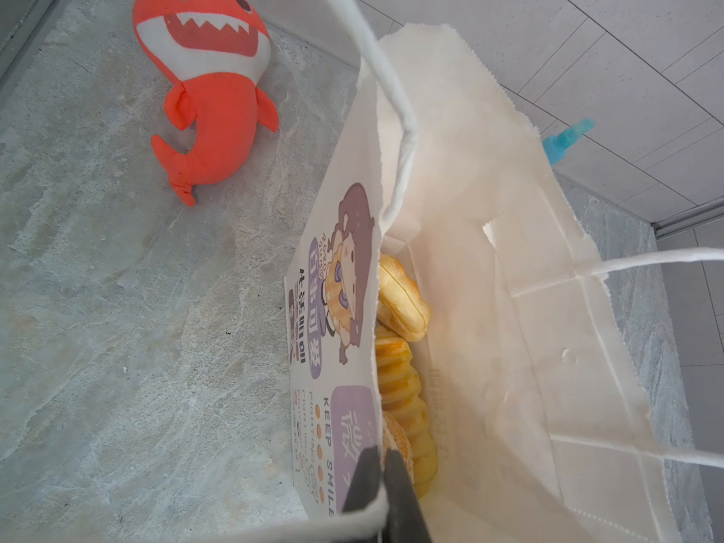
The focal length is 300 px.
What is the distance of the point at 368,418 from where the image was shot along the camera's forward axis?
106mm

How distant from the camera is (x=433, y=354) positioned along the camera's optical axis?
0.935 feet

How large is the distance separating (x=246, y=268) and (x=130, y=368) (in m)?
0.133

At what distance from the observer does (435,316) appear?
0.942ft

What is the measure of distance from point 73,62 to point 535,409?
0.532 meters

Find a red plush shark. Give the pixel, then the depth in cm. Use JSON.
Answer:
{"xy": [209, 93], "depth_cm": 31.7}

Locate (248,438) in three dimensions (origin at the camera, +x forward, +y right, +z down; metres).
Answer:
(0.299, -0.111, 0.155)

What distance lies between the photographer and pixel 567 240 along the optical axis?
17.7 cm

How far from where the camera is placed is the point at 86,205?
309 millimetres

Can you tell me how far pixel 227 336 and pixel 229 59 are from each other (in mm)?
262

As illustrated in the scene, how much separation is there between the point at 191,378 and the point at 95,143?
0.245 metres

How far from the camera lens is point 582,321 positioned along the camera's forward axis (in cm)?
17.3

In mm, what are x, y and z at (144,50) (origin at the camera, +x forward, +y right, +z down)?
(319, -212, -203)

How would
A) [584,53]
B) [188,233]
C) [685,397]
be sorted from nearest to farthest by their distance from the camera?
1. [188,233]
2. [584,53]
3. [685,397]

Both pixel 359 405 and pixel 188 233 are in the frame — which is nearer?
pixel 359 405

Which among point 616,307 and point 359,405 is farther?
point 616,307

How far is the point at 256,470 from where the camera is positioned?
293mm

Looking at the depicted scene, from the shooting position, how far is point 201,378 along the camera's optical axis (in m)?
0.300
